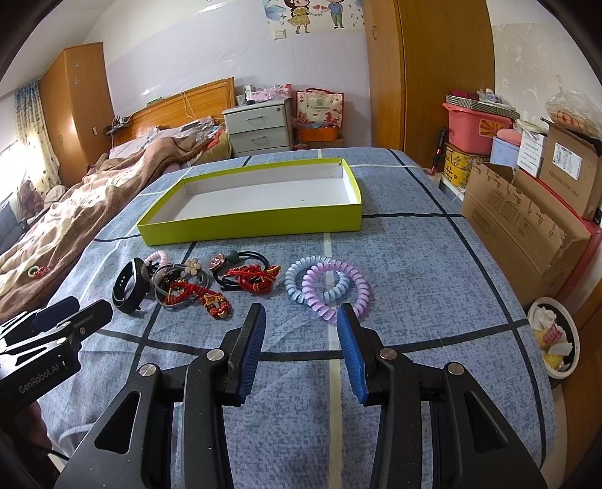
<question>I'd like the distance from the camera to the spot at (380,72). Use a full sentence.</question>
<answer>Looking through the camera, the spot at (380,72) is about 100.5 cm away.</answer>
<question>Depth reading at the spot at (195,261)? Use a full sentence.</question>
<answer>In this image, the depth of the spot at (195,261) is roughly 20.4 cm.</answer>
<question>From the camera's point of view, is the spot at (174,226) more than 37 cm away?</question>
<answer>Nope.</answer>
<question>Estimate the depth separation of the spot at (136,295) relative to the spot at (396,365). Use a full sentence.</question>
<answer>The depth gap between the spot at (396,365) and the farther spot at (136,295) is 10.4 cm.</answer>
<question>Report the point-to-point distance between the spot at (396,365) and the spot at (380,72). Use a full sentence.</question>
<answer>The spot at (396,365) and the spot at (380,72) are 151.9 cm apart.</answer>
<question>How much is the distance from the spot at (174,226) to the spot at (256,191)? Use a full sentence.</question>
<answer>Going straight from the spot at (174,226) to the spot at (256,191) covers 14.2 cm.</answer>
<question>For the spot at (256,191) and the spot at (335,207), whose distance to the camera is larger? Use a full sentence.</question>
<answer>Between the spot at (256,191) and the spot at (335,207), the greater distance from the camera belongs to the spot at (256,191).</answer>
